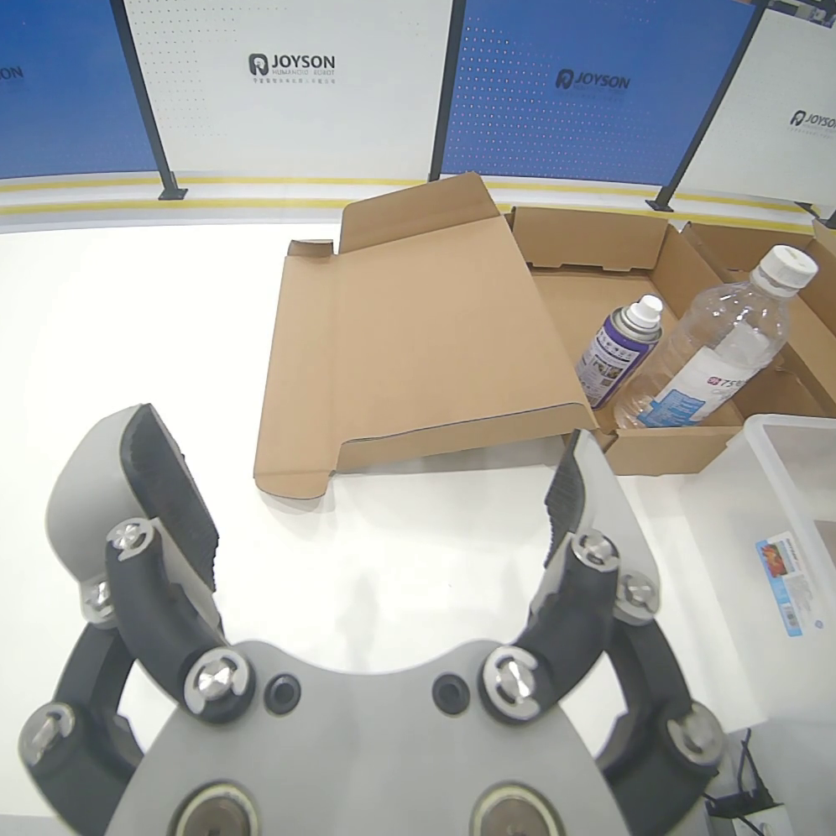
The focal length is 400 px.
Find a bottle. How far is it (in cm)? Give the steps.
Position in the image: (730, 332)
Edge pixels: (683, 316), (754, 374)
Size in the image = √((754 - 683)² + (374 - 316)²) = 92 px
Real size ≈ 6.4 cm
Distance = focal length · real size / size in the image = 400 · 6.4 / 92 = 27.8 cm
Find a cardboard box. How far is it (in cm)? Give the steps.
Position in the image: (413, 342)
Edge pixels: (269, 366), (538, 298)
Size in the image = √((538 - 269)² + (366 - 298)²) = 277 px
Real size ≈ 26.6 cm
Distance = focal length · real size / size in the image = 400 · 26.6 / 277 = 38.4 cm
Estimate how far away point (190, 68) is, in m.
1.751
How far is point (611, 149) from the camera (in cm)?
209.6
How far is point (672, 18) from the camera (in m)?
1.596
